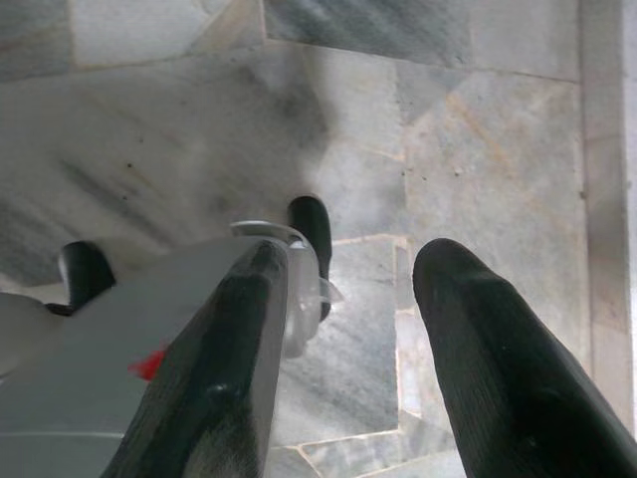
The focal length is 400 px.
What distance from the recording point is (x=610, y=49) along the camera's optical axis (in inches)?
22.71

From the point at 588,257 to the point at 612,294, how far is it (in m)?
0.068

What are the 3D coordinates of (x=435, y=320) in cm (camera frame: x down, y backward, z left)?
(1.8, -8.7, -2.5)

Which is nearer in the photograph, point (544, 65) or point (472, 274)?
point (472, 274)

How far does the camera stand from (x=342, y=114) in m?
0.627

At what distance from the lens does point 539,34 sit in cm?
61.9

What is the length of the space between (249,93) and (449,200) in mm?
352

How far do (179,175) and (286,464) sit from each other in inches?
19.63

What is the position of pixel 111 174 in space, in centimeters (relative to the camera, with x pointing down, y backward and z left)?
(-9.7, -63.1, 32.1)

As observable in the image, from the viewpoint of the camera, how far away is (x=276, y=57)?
618mm

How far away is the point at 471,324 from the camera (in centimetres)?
6.8

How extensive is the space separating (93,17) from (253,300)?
726 mm

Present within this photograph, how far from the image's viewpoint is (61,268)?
0.622 meters

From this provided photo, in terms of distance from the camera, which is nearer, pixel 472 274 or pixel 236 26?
pixel 472 274

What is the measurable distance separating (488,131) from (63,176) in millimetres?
667

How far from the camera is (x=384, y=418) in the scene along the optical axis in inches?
25.73

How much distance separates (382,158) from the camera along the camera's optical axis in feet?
2.047

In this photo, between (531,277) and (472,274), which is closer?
(472,274)

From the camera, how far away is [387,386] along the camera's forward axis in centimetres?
65.4

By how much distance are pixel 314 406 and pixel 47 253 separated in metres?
0.488

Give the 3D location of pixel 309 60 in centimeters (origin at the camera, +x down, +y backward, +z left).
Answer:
(-27.1, -61.9, 1.3)
